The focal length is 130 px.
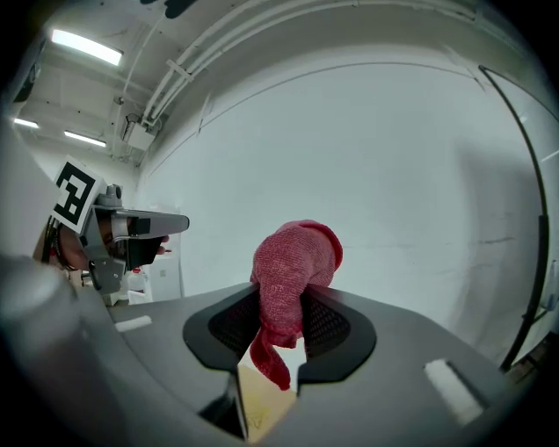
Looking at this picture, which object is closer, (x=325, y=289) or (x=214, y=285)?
(x=325, y=289)

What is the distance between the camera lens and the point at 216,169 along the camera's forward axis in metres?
0.87

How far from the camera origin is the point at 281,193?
2.006 ft

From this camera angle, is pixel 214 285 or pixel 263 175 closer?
pixel 263 175

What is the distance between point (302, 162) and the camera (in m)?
0.57

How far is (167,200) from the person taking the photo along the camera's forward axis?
131.2 centimetres

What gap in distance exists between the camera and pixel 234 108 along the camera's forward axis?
34.05 inches

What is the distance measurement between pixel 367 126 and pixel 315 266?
2.187 ft

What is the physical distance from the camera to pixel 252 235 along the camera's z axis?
2.203ft

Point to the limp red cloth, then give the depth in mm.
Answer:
(293,262), 90 mm

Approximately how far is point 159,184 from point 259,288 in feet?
8.03

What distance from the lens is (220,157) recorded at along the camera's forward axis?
86.1 cm

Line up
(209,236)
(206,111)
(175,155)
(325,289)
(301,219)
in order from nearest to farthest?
(325,289), (301,219), (209,236), (206,111), (175,155)

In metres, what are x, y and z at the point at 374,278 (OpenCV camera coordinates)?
(0.349, 0.206, 0.407)

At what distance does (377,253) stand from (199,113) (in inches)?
82.80

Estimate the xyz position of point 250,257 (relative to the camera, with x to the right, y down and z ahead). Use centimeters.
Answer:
(-14.7, 17.8, 66.7)

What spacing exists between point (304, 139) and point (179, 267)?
1.40 metres

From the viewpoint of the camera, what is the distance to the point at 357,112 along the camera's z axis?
1.485 ft
